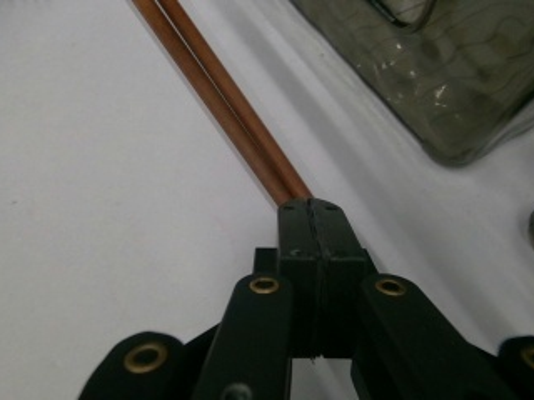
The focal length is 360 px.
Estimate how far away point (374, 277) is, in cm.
7.2
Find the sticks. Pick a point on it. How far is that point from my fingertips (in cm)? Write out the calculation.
Where the fingertips would meet: at (298, 228), depth ≈ 11.2 cm
Sticks: at (217, 92), depth ≈ 13.9 cm
Forward = object depth - fingertip depth = 13.9 - 11.2 = 2.7 cm
Right of the fingertips ≈ -2.9 cm
Down from the fingertips ≈ -5.0 cm
Distance = √(forward² + right² + down²) = √(2.7² + (-2.9)² + (-5.0)²) = 6.4 cm
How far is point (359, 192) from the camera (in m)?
0.121
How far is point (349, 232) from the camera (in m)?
0.081
